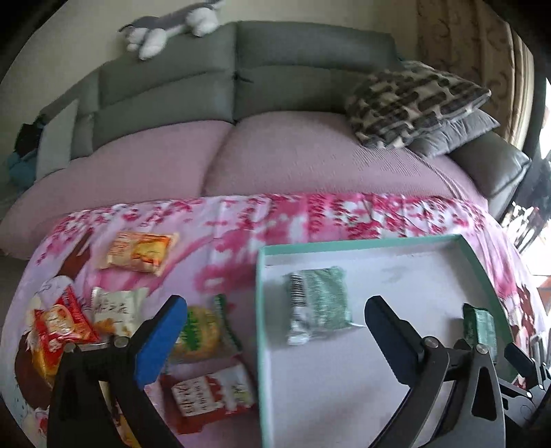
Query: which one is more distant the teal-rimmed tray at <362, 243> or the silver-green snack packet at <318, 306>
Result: teal-rimmed tray
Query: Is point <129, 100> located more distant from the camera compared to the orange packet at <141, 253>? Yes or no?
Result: Yes
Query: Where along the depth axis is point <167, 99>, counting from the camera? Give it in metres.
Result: 0.676
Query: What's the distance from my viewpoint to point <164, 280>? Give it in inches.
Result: 8.8
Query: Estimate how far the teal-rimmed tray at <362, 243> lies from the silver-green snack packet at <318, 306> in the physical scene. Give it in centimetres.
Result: 9.6
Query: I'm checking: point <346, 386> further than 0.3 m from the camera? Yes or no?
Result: No
